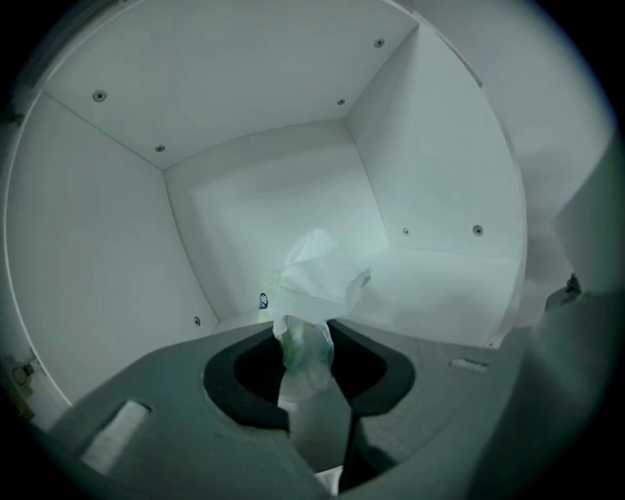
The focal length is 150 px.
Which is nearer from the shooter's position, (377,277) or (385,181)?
(377,277)

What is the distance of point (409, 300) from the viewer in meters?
0.15

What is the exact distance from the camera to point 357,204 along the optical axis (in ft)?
0.94

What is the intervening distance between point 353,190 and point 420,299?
0.750 feet

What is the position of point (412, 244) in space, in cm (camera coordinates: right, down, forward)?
(19.5, -0.7, 24.9)

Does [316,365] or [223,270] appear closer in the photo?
[316,365]

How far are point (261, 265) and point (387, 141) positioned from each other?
1.020 ft

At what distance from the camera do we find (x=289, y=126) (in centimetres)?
23.9

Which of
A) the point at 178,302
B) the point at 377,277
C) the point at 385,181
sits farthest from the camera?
the point at 385,181

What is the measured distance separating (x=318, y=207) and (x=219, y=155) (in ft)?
0.68

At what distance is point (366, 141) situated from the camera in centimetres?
24.3

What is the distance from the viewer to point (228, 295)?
240 millimetres

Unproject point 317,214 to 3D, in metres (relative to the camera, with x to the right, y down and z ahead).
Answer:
(0.014, -0.063, 0.269)

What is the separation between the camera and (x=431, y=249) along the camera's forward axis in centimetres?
21.3

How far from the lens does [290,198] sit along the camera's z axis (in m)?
0.26

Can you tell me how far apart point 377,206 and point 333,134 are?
18.1cm

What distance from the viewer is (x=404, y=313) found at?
0.13 m

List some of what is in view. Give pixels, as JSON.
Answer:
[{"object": "tissues", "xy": [315, 278]}]
